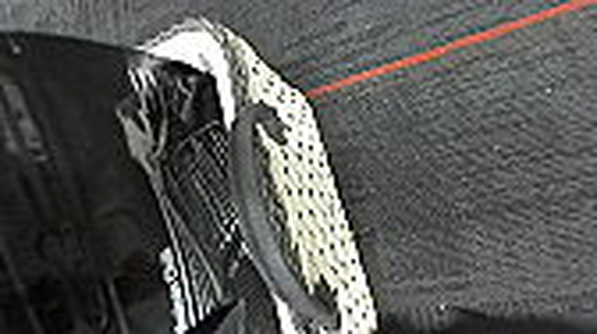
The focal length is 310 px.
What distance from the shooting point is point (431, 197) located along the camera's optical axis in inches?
12.10

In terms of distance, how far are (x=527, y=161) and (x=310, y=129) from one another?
0.203m

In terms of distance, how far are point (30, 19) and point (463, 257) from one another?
0.786 metres

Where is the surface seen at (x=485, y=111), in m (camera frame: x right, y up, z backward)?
(0.188, 0.056, -0.298)

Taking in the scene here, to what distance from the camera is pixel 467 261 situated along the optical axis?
11.40 inches

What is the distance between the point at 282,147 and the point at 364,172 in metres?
0.124

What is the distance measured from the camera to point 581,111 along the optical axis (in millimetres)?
269

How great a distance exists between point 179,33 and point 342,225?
222 millimetres

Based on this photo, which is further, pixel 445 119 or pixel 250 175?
pixel 445 119

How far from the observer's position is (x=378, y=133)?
0.333 metres

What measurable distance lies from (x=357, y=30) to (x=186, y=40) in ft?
0.694

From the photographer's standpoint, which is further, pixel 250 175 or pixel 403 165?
pixel 403 165

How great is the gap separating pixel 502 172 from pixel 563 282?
0.103m

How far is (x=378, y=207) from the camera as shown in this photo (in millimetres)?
324

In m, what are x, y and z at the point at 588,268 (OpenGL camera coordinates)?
(0.249, -0.082, -0.257)

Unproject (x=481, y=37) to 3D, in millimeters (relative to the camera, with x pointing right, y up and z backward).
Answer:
(190, 131, -305)

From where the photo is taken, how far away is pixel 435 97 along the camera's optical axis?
31.6 cm

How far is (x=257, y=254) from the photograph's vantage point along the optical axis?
0.149 meters

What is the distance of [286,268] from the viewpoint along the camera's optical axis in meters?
0.152

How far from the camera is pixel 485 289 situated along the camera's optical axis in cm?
28.1

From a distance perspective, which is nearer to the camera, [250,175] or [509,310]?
[250,175]
